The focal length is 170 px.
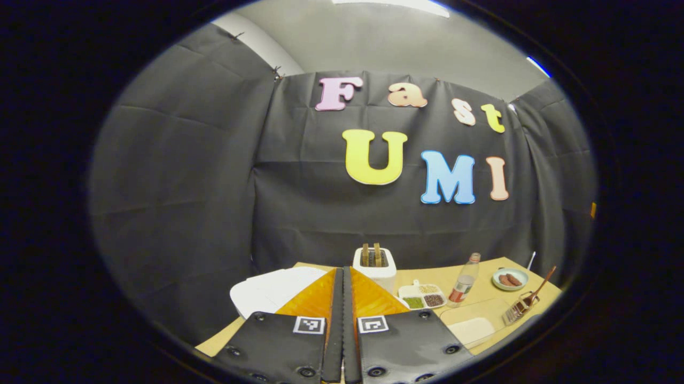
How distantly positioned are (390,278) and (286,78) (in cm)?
160.3

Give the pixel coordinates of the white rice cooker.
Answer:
(267, 290)

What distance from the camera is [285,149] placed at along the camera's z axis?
3.077ft

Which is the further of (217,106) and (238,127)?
(238,127)

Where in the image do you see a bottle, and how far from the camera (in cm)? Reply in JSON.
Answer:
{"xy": [464, 278], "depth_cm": 33.2}

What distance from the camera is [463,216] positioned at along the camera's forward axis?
79.6cm

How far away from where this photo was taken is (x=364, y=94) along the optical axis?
0.926 metres

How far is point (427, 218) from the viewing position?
32.67 inches

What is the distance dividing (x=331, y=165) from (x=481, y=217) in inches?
38.31

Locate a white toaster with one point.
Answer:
(375, 264)

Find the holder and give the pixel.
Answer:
(518, 309)

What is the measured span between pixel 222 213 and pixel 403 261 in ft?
3.311

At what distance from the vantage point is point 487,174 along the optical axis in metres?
0.770

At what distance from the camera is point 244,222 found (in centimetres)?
84.7

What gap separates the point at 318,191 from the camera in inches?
35.19

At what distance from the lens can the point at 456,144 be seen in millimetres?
813

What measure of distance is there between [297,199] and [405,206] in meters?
0.577

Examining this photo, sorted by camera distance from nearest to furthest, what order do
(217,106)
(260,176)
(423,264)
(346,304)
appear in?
(346,304) < (217,106) < (423,264) < (260,176)

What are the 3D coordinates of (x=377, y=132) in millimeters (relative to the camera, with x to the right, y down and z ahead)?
(200, -399, 885)

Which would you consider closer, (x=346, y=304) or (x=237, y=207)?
(x=346, y=304)

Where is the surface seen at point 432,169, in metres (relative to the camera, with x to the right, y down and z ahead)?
(0.495, -0.155, 0.829)
